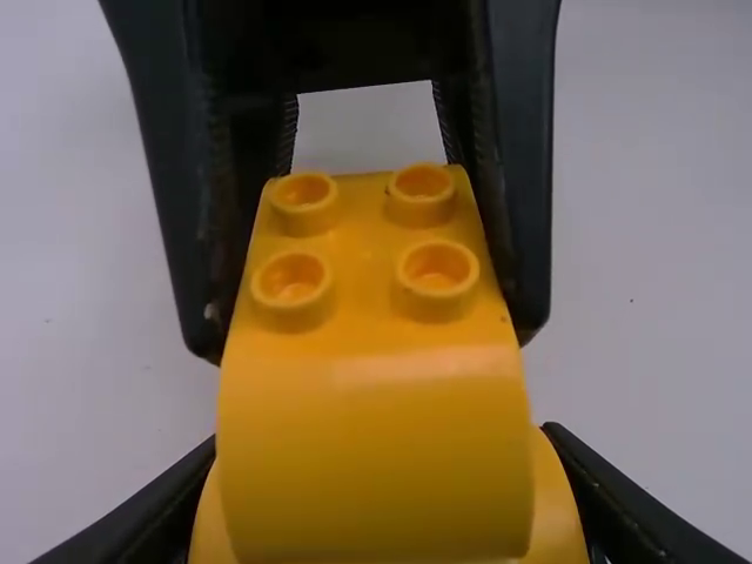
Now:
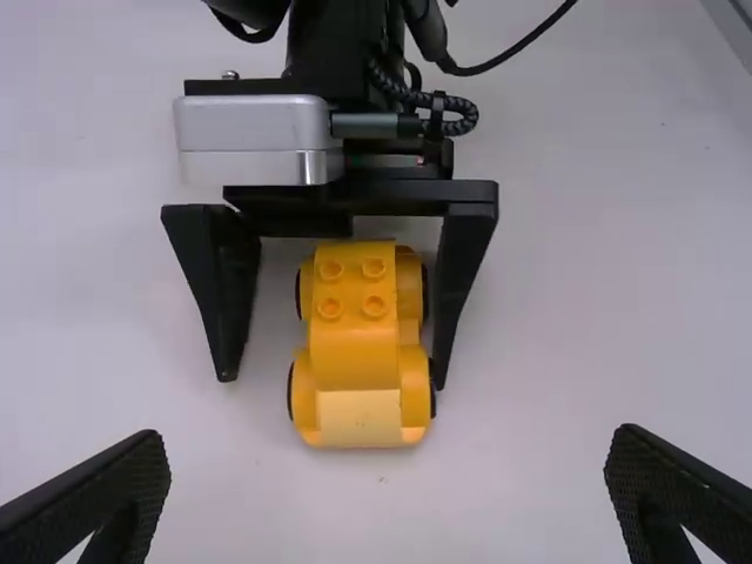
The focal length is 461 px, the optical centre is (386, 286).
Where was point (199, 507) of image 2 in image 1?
out of view
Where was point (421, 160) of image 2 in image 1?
moved
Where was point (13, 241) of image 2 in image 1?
out of view
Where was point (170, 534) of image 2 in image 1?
out of view
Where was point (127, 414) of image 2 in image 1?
out of view
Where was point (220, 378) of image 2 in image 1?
moved
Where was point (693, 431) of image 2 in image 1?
out of view
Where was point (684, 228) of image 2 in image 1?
out of view
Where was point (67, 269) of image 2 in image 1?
out of view
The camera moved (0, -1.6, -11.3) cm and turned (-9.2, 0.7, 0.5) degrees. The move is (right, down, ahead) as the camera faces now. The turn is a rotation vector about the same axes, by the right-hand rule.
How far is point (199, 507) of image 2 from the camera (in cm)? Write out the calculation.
In image 1: out of view, so can't triangulate
Depth by eye ≈ 19.0 cm
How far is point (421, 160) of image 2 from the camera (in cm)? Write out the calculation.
In image 1: it moved, so can't triangulate
Depth by eye ≈ 18.2 cm
